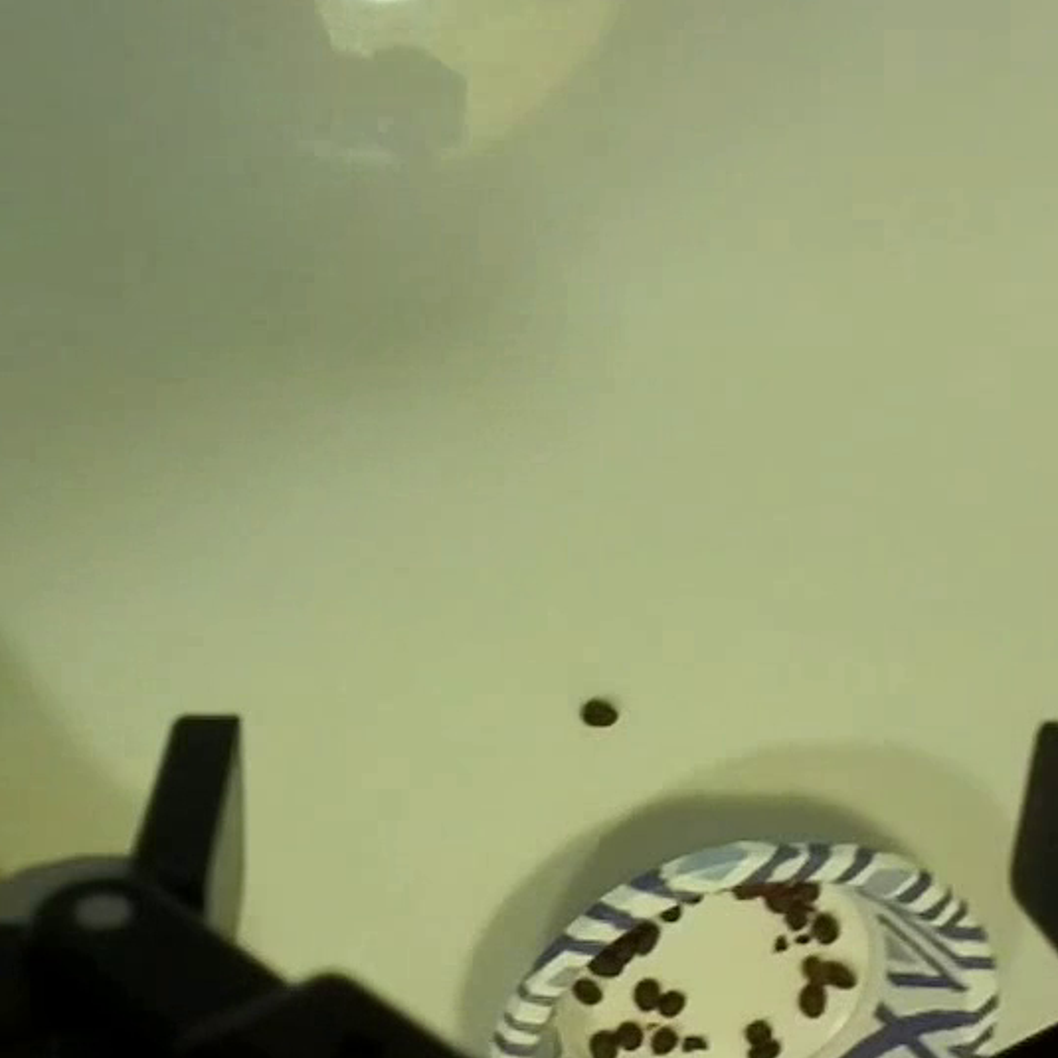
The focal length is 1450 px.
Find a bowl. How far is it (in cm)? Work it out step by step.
Position in the image: (930, 1029)
Opposite edges: (525, 978), (995, 958)
Span in pixels = sqrt((995 - 525)**2 + (978 - 958)**2) = 470 px
True span ~ 13.7 cm
Depth = focal length * true span / span in pixels = 1450 * 13.7 / 470 = 42.3 cm
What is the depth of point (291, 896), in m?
0.419
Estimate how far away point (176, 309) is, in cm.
33.6
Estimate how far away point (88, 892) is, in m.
0.115
